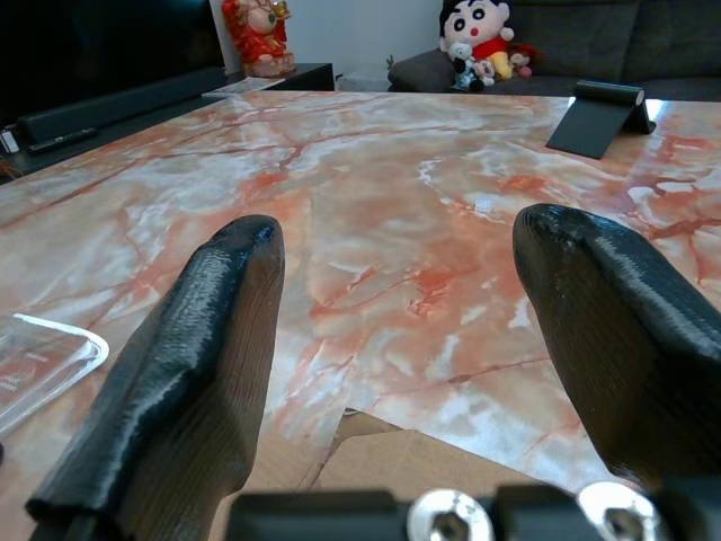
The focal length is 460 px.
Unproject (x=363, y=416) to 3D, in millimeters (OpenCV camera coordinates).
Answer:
(4, 73, 220)

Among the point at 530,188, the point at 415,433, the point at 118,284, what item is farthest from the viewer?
the point at 530,188

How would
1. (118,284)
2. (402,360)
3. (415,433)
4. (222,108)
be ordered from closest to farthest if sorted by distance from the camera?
1. (415,433)
2. (402,360)
3. (118,284)
4. (222,108)

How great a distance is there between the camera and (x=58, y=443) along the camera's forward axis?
24.3cm

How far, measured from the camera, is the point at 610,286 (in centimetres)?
6.6

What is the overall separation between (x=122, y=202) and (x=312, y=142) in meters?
0.25

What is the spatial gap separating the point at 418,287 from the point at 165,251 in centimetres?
23.0

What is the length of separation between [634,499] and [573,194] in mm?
412

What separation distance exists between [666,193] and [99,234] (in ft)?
1.74

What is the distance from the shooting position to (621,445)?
0.228ft

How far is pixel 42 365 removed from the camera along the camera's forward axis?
0.973ft

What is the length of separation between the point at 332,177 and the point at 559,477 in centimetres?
38.2

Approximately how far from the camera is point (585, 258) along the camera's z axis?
7.2cm

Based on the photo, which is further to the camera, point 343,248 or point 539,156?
point 539,156

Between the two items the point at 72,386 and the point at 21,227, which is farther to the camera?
the point at 21,227

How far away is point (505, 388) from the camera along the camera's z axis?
0.795ft

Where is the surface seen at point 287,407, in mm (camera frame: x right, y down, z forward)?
(-36, 77, 247)

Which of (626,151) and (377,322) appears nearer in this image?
(377,322)

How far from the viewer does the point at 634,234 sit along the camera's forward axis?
0.242 feet

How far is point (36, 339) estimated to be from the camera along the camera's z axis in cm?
32.0

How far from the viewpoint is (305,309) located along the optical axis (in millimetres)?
316

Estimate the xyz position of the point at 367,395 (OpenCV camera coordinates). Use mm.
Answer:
(7, 71, 248)

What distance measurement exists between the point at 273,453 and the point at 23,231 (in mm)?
422
